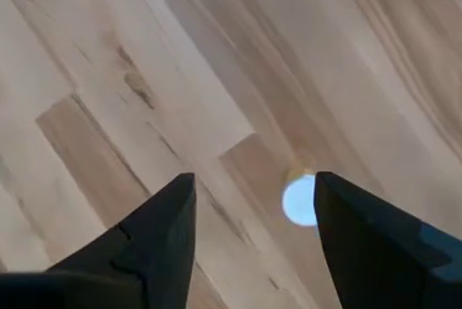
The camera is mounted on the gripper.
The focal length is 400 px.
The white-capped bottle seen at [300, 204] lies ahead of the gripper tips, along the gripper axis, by 9.3 centimeters.
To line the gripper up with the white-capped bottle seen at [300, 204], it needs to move 3.1 centimeters to the right.
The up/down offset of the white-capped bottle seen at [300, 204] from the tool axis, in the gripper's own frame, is 6.4 centimeters down.
